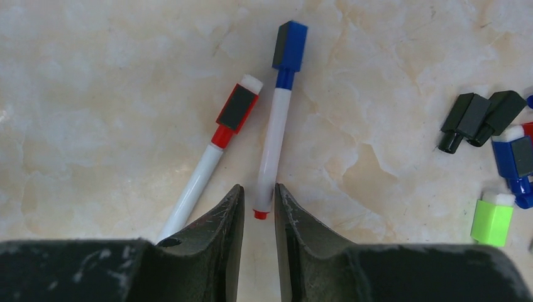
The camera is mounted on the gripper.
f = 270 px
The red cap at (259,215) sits 14mm from the gripper's fingertips.
